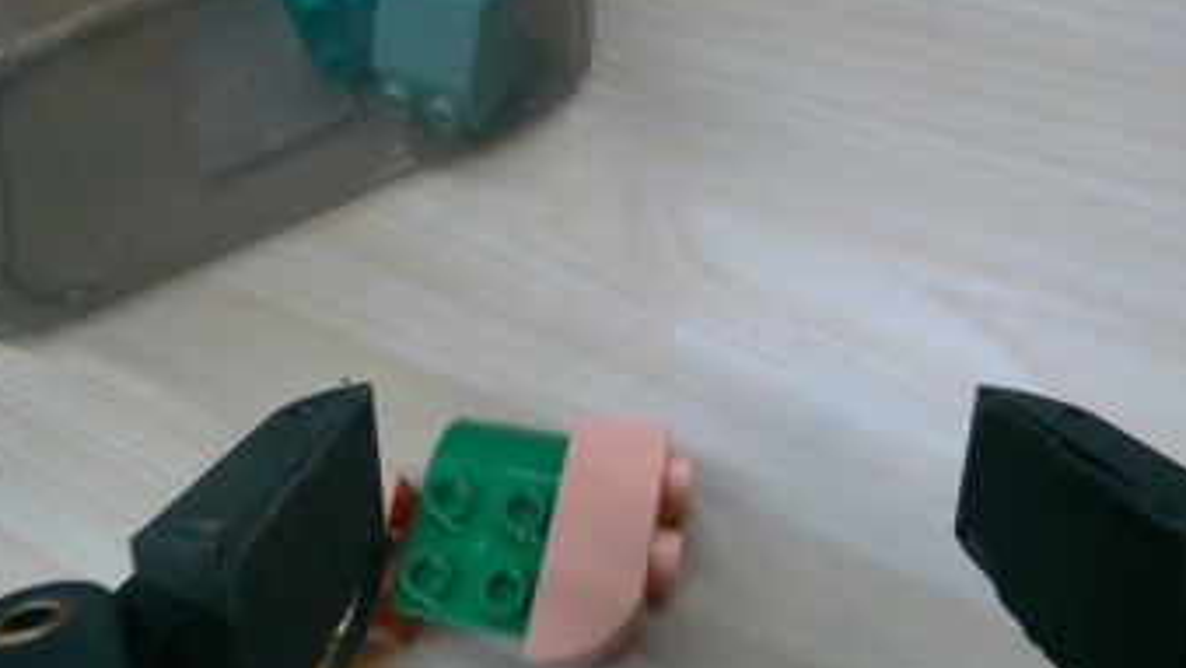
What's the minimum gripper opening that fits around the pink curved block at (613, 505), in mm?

roughly 23mm

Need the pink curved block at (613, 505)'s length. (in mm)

roughly 45mm

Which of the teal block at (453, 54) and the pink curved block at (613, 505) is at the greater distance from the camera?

the teal block

